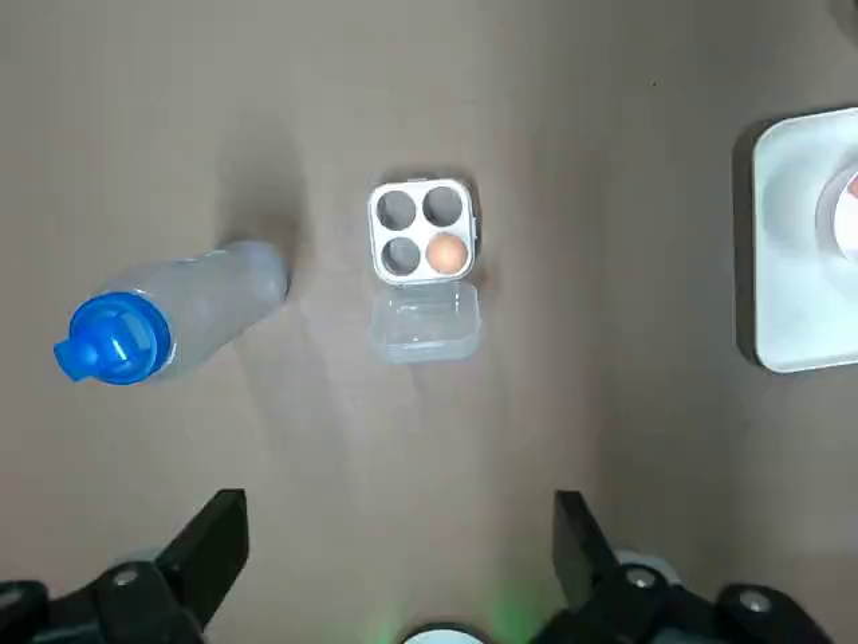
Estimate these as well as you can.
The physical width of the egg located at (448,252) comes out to 1.4 in.
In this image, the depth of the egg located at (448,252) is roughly 20.0 in.
